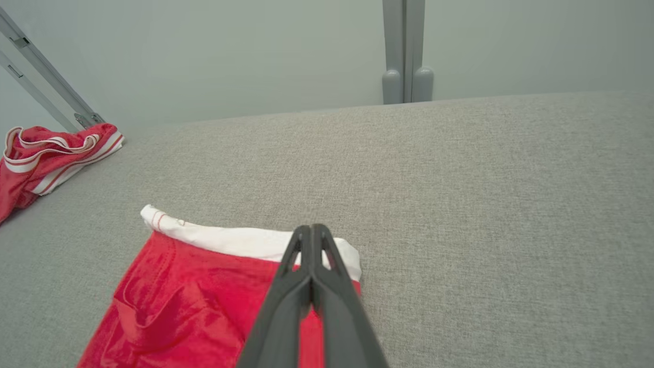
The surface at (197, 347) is 2.0 inches above the table.
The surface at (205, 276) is 2.4 inches above the table.
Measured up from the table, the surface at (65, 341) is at 0.0 inches.
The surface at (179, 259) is 2.5 inches above the table.
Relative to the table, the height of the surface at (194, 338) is 2.1 inches.
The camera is 8.0 inches above the table.
